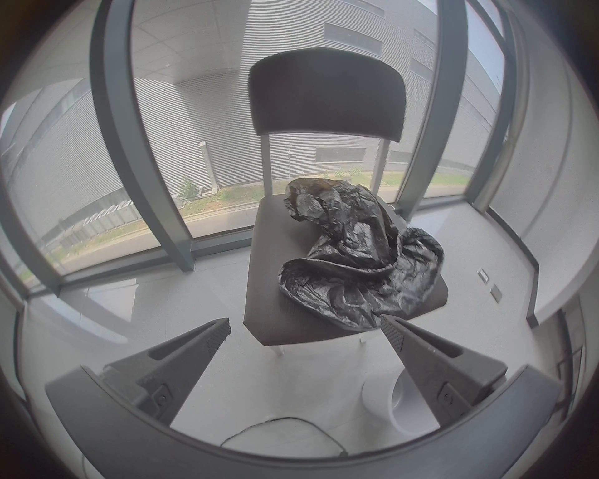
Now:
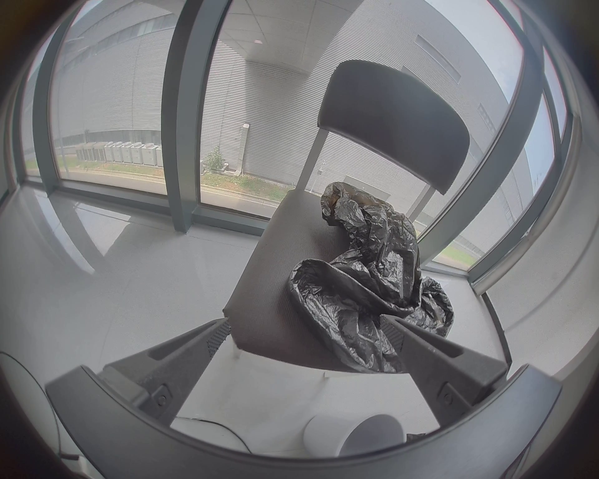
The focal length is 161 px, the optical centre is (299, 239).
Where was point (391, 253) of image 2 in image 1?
[357, 224]
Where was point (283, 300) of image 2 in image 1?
[281, 298]
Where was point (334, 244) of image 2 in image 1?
[310, 234]
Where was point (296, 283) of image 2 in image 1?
[283, 283]
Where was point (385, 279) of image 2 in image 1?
[356, 251]
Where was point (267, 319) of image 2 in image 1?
[275, 317]
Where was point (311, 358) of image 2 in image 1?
[319, 333]
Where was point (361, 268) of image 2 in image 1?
[332, 250]
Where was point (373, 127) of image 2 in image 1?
[305, 113]
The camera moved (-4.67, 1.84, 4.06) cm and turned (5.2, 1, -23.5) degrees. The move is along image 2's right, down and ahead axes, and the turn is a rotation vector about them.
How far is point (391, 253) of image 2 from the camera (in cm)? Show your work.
Match in image 1: (357, 224)
Lens distortion: too large to triangulate
Estimated depth ≈ 21.8 cm
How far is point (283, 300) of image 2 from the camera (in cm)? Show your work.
Match in image 1: (281, 298)
Lens distortion: small
Corrected for the turn = (281, 298) rotated by (-5.2, -1, 23.5) degrees = (252, 302)
Shift in x = 252 − 283 = -31 px
Pixels from centre = 252 − 299 = -47 px
Depth = (focal length × move right − pixels from centre × move ahead) ÷ shift = (161 × (-4.67) − (-47) × 4.06) ÷ (-31) = (-751.87 − (-190.82)) ÷ (-31) = -561.05 ÷ (-31) = 18.1 cm
